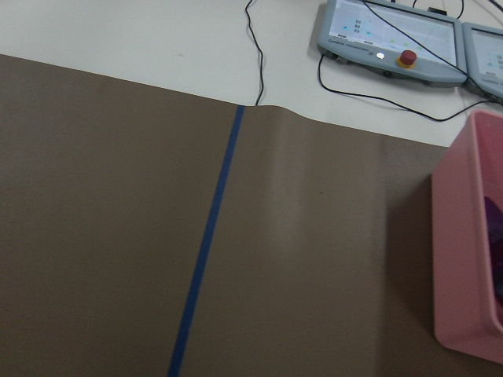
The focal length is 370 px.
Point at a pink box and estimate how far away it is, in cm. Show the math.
Position in the image: (468, 173)
Edges: (467, 120), (467, 353)
Size in pixels = 353 − 120 = 233 px
Physical size ≈ 23.4 cm
Depth = focal length × physical size / size in pixels = 370 × 23.4 / 233 = 37.2 cm
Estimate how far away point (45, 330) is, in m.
0.332
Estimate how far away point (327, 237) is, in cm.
41.1
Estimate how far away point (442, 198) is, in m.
0.412
